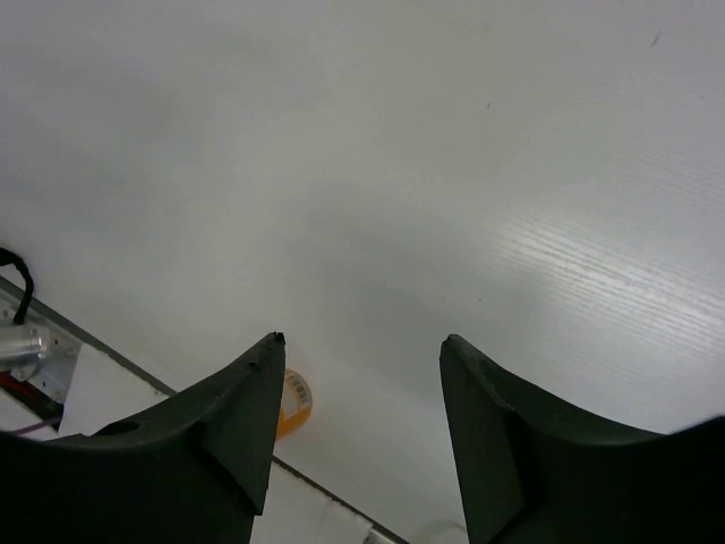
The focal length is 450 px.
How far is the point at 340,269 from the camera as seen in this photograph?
1.426 feet

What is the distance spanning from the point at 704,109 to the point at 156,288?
549 millimetres

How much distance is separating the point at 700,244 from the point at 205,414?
38.0 cm

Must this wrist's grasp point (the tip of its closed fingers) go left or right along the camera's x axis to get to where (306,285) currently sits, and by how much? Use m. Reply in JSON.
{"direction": "left", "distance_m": 0.062}

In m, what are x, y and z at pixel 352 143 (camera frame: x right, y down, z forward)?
(-0.017, -0.129, 0.428)

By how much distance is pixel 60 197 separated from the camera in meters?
0.57

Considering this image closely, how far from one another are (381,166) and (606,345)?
0.25m

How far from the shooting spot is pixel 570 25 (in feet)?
1.19

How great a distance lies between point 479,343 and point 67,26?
0.63 m

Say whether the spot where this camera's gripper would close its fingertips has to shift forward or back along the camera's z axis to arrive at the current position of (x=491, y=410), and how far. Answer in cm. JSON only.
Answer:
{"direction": "back", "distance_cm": 5.9}

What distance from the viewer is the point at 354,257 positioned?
43.0cm

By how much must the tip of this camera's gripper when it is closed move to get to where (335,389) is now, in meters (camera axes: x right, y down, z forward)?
(-0.031, 0.088, 0.289)

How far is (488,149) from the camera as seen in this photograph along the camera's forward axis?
1.264 ft

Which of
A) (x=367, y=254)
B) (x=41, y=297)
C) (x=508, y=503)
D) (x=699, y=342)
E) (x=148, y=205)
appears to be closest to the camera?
(x=508, y=503)

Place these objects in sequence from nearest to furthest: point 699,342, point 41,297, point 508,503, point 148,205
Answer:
point 508,503
point 699,342
point 148,205
point 41,297

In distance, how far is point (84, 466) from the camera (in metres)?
0.04

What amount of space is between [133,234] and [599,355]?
50.9 centimetres

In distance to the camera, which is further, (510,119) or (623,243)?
(510,119)

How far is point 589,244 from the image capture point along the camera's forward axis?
359 mm

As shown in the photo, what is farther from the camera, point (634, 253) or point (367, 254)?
point (367, 254)

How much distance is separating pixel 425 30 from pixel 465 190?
6.02 inches

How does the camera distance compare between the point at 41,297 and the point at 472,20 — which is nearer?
the point at 472,20

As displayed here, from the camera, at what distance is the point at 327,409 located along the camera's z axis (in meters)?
0.44

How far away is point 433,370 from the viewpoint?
404 millimetres

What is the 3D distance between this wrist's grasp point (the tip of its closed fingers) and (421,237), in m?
0.27

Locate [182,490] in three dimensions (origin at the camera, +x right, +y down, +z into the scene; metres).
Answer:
(-0.028, 0.031, 0.065)

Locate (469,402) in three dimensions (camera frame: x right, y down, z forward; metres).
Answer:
(0.024, 0.031, 0.109)
